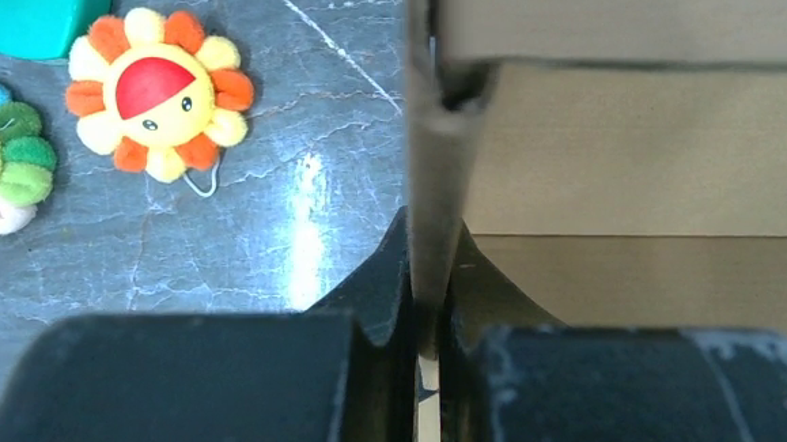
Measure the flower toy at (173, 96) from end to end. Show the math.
Real size ≈ 6.6 cm
Endpoints: (68, 89), (251, 102)
Size in pixels = √((251 − 68)² + (102 − 89)²) = 183 px
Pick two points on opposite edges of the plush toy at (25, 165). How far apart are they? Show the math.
Real size ≈ 4.8 cm
Endpoints: (25, 105), (25, 225)
Size in pixels = 225 − 105 = 120 px
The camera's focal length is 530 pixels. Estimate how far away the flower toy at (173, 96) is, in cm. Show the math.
Depth = focal length × real size / size in pixels = 530 × 6.6 / 183 = 19.1 cm
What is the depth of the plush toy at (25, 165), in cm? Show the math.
Depth = focal length × real size / size in pixels = 530 × 4.8 / 120 = 21.2 cm
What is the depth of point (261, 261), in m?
0.22
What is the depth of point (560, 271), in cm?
21.3
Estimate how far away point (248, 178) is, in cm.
21.9
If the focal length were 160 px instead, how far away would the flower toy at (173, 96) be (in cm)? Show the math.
Depth = focal length × real size / size in pixels = 160 × 6.6 / 183 = 5.8 cm
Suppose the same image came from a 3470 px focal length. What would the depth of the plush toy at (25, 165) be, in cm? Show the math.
Depth = focal length × real size / size in pixels = 3470 × 4.8 / 120 = 138.8 cm
